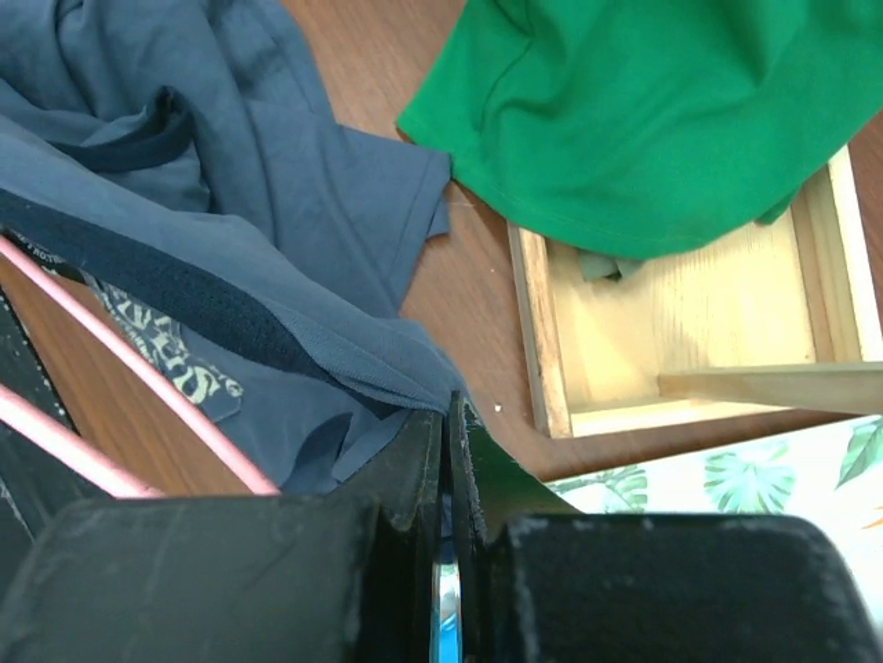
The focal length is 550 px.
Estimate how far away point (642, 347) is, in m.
0.409
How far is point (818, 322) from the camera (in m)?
0.402
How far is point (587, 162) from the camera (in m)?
0.349
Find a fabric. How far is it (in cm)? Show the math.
Location: (627, 127)
Edges: (402, 129), (856, 129)
Apparent size = 856 - 402 = 454 px
Physical size ~ 30.4 cm
Depth = focal length * physical size / apparent size = 550 * 30.4 / 454 = 36.8 cm
